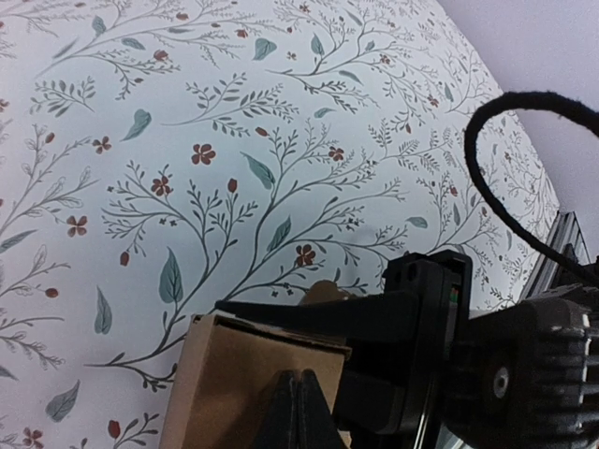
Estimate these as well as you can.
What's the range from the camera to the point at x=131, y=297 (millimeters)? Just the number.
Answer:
161
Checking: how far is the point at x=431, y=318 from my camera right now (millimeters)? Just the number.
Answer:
112
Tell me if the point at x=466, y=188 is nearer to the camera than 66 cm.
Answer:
Yes
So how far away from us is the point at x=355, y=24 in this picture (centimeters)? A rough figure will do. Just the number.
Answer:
32
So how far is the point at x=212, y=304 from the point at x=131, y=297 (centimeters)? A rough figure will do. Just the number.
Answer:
5
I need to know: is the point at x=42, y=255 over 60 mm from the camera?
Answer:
Yes
